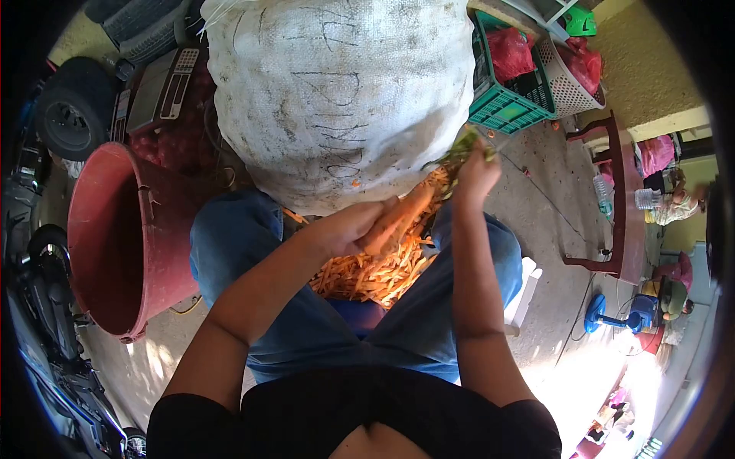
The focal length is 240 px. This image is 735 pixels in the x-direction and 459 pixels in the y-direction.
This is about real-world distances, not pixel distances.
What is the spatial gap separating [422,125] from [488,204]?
26.83 inches

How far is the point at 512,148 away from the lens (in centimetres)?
91.8

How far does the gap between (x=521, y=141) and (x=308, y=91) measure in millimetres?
1134

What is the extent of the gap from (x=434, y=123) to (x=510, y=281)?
305mm

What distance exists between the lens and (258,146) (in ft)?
1.041

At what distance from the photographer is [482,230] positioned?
1.006 feet

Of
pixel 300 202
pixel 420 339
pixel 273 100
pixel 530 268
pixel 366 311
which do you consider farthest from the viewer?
pixel 530 268

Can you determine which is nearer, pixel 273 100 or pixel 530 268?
pixel 273 100

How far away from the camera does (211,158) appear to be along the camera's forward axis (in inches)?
28.57

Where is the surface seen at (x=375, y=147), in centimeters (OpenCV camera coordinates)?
(1.5, -13.3, 34.5)

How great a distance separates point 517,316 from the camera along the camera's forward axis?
92.0 centimetres

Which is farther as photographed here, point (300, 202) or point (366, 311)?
point (366, 311)

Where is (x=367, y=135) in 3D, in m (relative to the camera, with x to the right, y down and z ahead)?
(0.003, -0.141, 0.315)

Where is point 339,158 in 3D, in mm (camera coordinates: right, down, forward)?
(-39, -116, 346)

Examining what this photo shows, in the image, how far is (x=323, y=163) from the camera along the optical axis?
357mm

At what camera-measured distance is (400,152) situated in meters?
0.380

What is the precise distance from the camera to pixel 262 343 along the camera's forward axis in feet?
1.072

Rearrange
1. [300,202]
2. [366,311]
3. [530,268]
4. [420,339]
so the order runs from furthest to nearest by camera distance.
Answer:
[530,268], [366,311], [300,202], [420,339]

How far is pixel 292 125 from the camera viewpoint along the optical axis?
0.280 meters

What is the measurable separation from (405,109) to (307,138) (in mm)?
143

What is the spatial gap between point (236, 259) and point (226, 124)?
213 millimetres

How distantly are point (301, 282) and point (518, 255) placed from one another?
0.375 meters
